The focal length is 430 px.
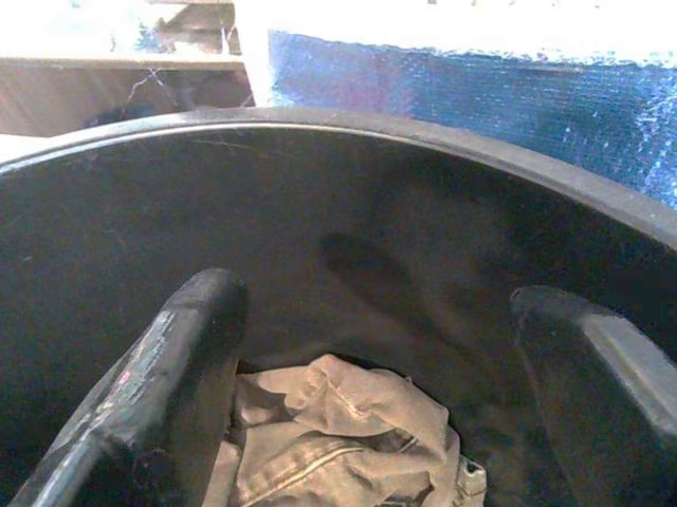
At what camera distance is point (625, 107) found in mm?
208

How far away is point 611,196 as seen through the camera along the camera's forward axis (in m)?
0.108

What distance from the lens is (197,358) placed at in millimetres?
68

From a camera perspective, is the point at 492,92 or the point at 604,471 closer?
the point at 604,471

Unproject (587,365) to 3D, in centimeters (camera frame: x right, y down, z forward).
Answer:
(4.0, 1.8, 7.1)

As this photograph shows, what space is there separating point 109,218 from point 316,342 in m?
0.118

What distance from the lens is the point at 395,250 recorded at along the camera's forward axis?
17.2 centimetres

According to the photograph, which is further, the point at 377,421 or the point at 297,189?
the point at 377,421

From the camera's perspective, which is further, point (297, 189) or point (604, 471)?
point (297, 189)

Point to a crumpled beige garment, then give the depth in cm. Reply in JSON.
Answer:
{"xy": [339, 445], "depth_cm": 20.9}

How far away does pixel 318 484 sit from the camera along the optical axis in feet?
0.669

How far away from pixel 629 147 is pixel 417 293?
140 mm

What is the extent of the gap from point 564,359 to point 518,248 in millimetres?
61

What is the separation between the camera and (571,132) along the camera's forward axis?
0.227m

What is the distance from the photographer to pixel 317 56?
0.256 meters

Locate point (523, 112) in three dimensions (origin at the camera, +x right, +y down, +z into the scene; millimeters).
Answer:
(96, -76, 228)

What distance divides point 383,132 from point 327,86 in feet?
0.517

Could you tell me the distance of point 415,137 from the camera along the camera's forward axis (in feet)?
0.423
